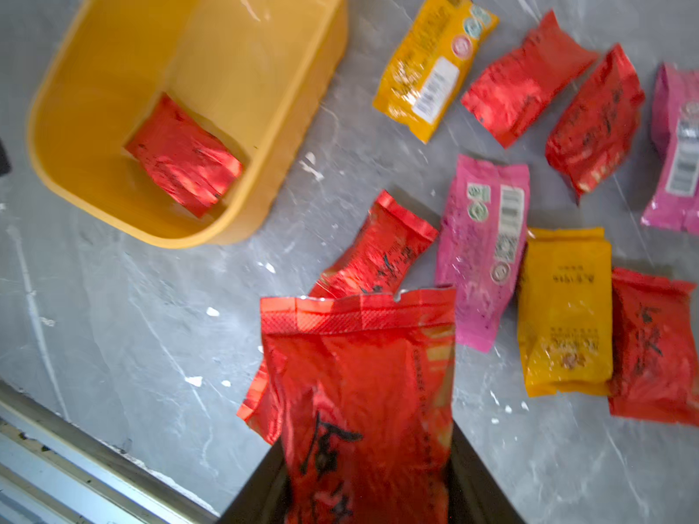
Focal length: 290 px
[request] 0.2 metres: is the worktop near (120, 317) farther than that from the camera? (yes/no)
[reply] yes
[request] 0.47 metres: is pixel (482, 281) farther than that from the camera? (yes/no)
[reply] no
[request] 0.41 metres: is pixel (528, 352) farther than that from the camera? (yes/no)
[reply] no
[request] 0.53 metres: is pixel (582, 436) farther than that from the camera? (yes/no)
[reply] no
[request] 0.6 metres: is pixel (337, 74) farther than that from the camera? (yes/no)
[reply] no
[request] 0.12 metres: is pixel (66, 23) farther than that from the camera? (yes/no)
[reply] yes
